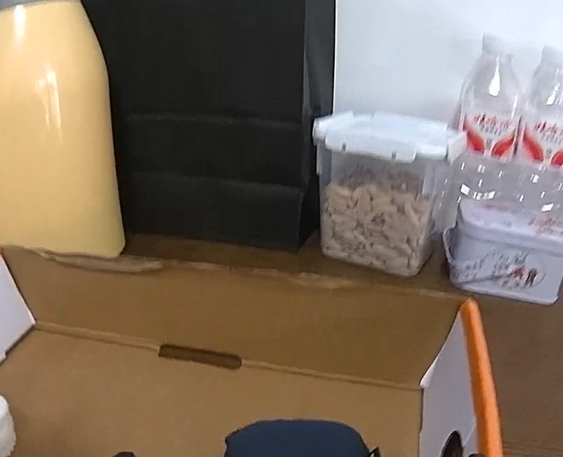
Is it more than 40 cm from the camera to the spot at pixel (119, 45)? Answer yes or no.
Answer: yes
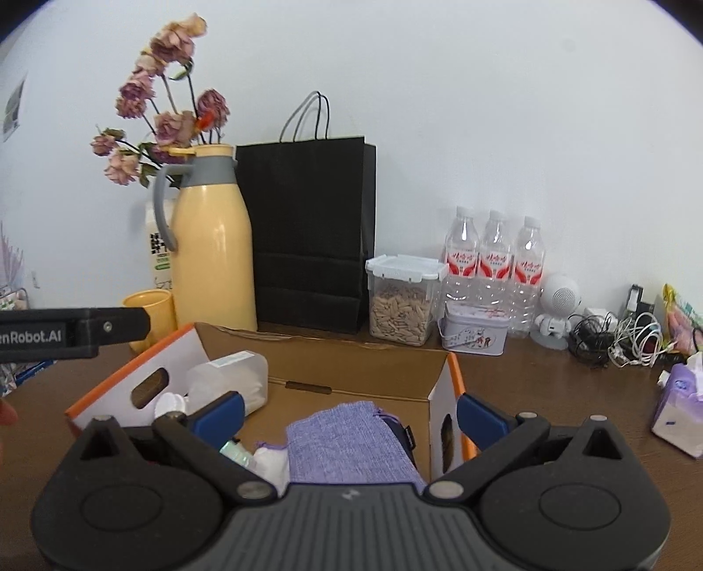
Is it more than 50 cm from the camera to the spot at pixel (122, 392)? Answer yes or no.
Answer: no
